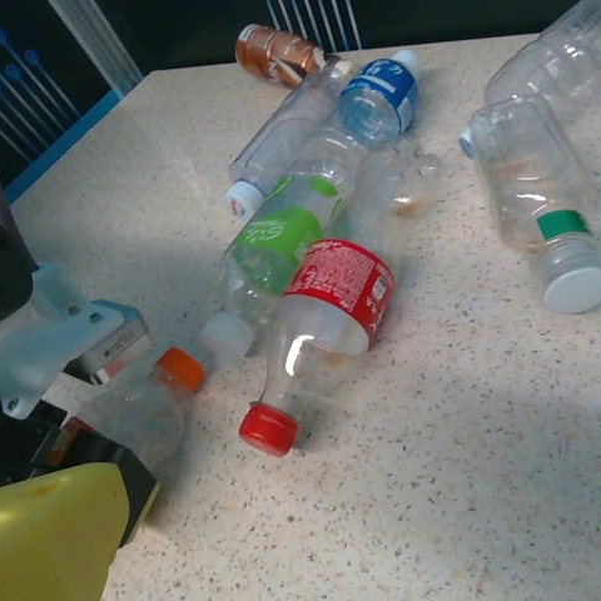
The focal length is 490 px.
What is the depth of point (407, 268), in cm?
35.6
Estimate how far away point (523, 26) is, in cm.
51.7
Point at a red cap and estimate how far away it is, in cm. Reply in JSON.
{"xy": [269, 428], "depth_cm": 25.8}
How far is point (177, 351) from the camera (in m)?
0.333
